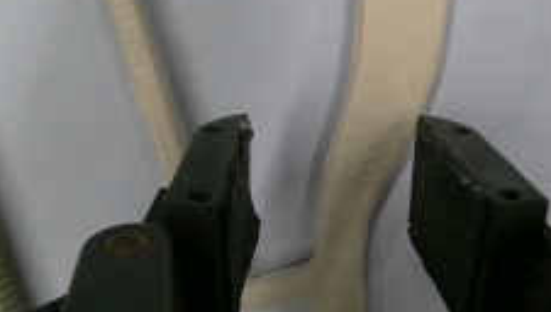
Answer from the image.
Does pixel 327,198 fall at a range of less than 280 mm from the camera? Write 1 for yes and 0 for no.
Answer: 1
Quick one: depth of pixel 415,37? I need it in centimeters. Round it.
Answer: I'd say 11 cm.
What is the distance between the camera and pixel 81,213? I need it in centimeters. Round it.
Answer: The camera is 13 cm from pixel 81,213.
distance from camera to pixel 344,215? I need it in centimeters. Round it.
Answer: 11 cm from the camera.
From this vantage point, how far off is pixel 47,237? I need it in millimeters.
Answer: It's roughly 128 mm from the lens.
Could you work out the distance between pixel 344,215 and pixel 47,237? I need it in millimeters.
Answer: 71 mm or so.
